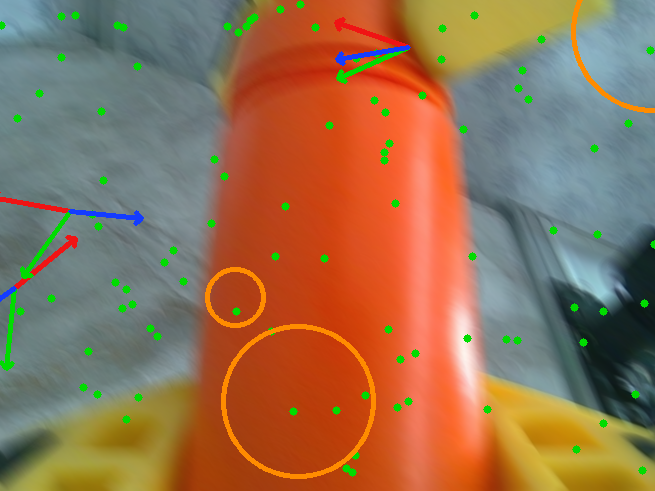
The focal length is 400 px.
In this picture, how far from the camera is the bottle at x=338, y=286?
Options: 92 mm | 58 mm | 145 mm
58 mm
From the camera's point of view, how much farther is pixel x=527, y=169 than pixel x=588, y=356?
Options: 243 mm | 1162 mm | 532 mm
243 mm
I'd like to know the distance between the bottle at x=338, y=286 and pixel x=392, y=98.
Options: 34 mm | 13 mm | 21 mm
34 mm
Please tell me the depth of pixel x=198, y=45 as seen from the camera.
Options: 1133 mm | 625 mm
625 mm
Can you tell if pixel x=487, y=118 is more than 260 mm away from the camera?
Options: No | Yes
Yes
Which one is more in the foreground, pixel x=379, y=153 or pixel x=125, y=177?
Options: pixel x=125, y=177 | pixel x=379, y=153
pixel x=379, y=153
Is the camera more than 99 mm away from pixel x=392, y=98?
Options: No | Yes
No
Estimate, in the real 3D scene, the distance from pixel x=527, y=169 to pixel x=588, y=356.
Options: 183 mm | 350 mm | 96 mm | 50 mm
350 mm
